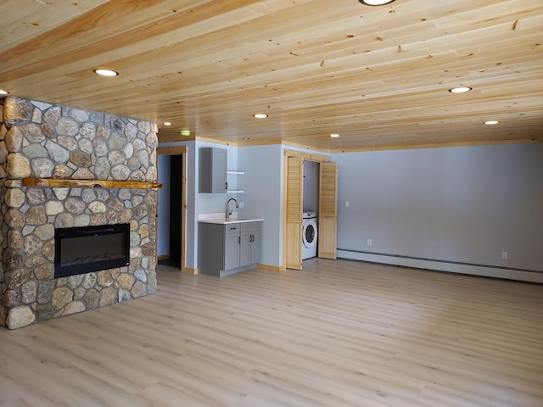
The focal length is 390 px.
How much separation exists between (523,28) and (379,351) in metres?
2.58

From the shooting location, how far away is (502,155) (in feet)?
20.2

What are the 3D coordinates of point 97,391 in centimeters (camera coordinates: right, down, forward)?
(-116, 125, 262)

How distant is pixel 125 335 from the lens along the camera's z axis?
3660 millimetres

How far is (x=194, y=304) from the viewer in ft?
15.3

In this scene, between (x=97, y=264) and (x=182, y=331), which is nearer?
(x=182, y=331)

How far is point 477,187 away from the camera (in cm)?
638

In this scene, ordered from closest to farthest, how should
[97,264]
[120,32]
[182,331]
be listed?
[120,32]
[182,331]
[97,264]

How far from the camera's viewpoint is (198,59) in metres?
2.48

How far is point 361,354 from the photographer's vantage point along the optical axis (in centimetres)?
331

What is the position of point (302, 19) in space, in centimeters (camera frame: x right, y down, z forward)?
(15, -89, 190)

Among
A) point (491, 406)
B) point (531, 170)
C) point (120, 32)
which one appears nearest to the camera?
point (120, 32)

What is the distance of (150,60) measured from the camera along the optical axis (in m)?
2.52

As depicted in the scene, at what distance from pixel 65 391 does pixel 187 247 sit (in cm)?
387

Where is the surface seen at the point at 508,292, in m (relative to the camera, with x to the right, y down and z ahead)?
(3.25, 1.23, 5.40)

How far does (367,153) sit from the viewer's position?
24.5ft

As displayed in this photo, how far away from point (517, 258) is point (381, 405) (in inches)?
187

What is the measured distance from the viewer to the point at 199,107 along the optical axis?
155 inches

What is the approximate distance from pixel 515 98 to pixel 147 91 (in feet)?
10.4

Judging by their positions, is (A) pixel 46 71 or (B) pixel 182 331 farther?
(B) pixel 182 331

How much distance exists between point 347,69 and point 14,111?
3106 mm

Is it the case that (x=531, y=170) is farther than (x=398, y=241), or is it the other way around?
(x=398, y=241)

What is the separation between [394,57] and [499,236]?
4.96 metres
